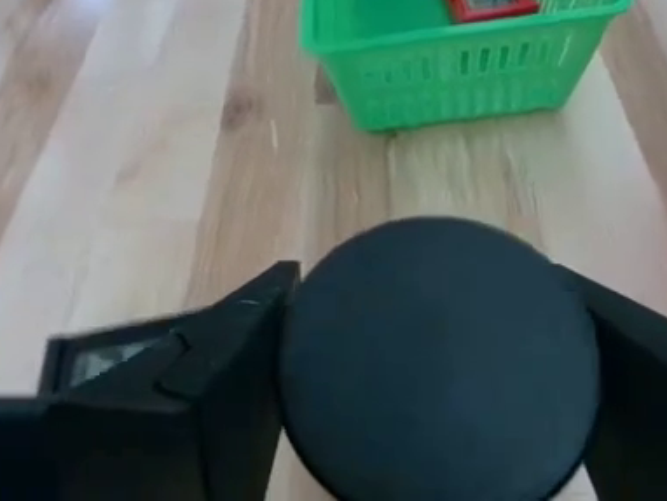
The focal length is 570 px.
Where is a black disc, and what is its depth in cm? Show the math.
Location: (440, 351)
Edges: (281, 359), (598, 359)
Size in the image = 598 − 281 = 317 px
Real size ≈ 4.2 cm
Depth = focal length × real size ÷ size in the image = 570 × 4.2 ÷ 317 = 7.6 cm
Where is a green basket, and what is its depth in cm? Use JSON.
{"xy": [421, 70], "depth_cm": 21.1}
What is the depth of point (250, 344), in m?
0.075
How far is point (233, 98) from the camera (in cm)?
27.2
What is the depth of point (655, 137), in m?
0.223
